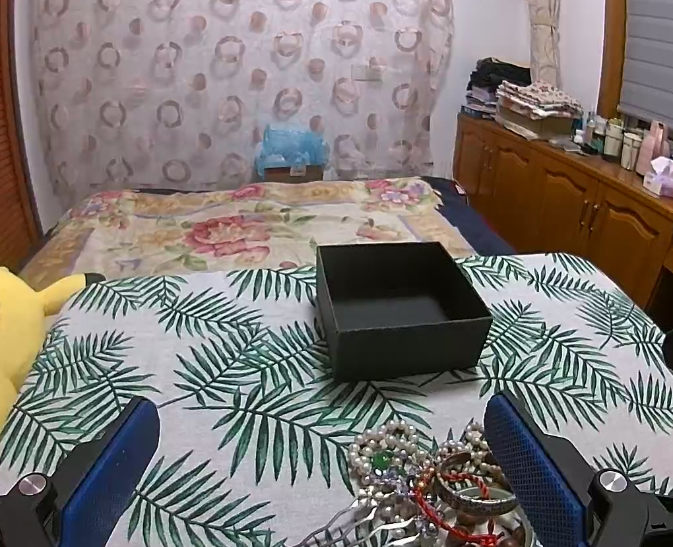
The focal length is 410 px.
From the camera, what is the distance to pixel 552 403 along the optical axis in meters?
0.298

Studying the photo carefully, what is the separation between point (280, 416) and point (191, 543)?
0.387 ft

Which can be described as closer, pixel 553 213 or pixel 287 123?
pixel 553 213

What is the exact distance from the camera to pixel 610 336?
1.214ft

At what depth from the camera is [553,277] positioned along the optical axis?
1.544ft

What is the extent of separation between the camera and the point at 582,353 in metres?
0.348

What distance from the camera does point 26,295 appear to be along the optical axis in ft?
1.838

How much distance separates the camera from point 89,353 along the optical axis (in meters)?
0.325

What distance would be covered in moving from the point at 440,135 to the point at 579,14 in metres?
1.134

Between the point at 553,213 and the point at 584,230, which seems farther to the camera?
the point at 553,213

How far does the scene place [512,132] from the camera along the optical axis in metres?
1.778

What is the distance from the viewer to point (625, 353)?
0.346 m

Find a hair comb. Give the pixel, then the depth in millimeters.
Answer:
[359,533], 210 millimeters

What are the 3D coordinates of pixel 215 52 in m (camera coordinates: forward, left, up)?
(1.785, 0.606, 1.130)

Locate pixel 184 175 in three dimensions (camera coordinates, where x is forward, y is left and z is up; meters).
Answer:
(2.055, 0.821, 0.538)

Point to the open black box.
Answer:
(400, 326)

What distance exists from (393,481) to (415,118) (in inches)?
86.61

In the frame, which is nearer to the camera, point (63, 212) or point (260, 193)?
point (260, 193)

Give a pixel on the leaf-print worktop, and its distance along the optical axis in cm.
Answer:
(225, 363), 33.0 cm

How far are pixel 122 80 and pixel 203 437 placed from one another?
209.1 cm
